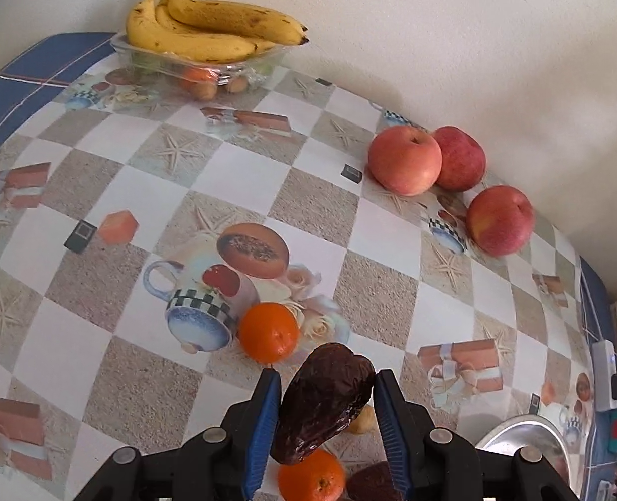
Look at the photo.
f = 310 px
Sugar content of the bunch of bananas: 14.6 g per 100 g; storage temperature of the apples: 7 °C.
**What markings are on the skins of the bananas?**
Small brown spots and dark patches

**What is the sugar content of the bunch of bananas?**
The sugar content of the bunch of bananas is 14.6 g per 100 g.

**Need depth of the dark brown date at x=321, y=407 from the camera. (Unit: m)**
About 0.106 m from the camera.

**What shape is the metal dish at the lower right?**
Round

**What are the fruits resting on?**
A table with a patterned tablecloth

